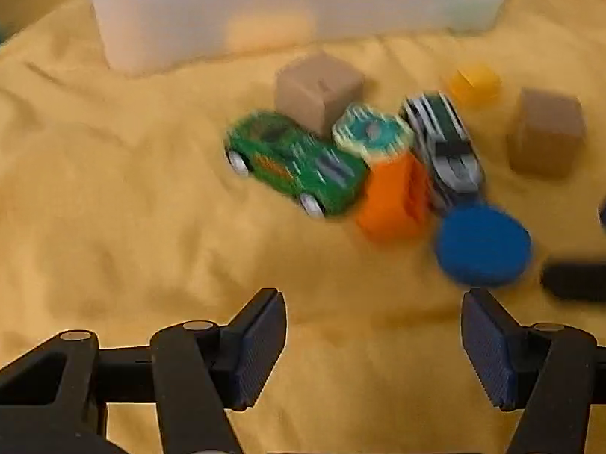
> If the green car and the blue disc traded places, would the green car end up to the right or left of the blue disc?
Right.
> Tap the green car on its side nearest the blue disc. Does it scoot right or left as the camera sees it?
Left.
